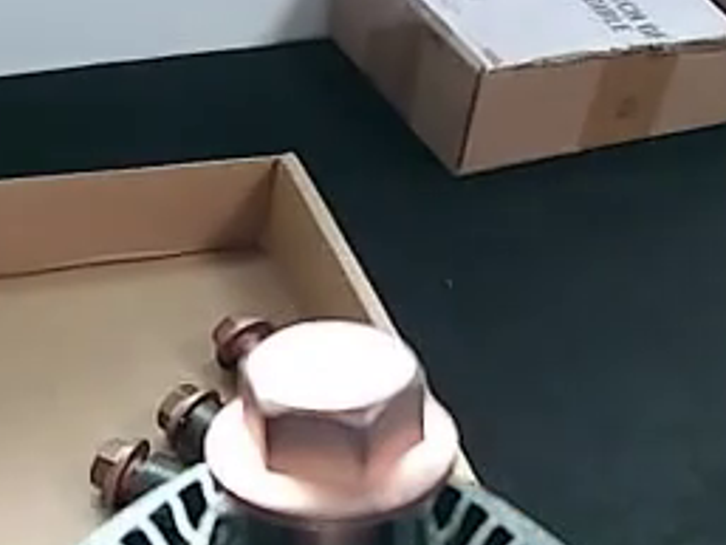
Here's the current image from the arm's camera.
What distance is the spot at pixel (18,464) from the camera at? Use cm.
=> 35.5
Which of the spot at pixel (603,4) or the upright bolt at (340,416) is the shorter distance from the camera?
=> upright bolt at (340,416)
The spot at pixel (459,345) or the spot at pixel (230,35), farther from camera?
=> spot at pixel (230,35)
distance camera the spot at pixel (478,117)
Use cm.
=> 50.3
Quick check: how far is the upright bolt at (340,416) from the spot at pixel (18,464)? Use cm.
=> 26.8
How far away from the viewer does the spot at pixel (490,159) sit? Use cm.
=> 52.2
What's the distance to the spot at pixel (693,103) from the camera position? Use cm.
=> 56.8
